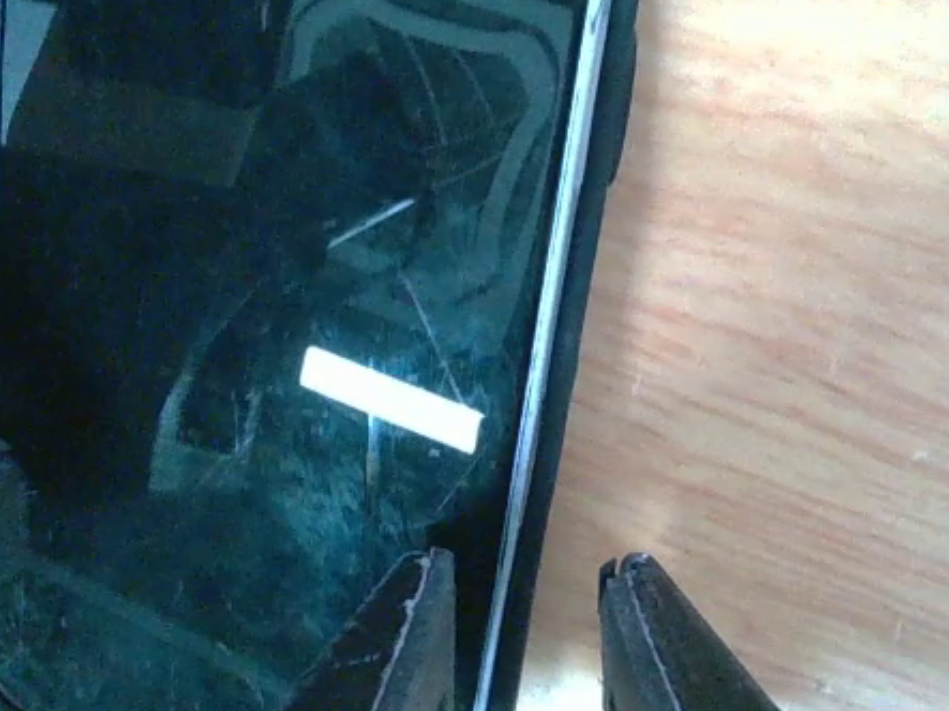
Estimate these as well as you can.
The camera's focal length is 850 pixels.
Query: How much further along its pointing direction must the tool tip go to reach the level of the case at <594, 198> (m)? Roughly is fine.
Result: 0.02 metres.
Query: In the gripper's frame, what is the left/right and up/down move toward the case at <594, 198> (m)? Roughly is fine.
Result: 0.01 metres right and 0.04 metres up.
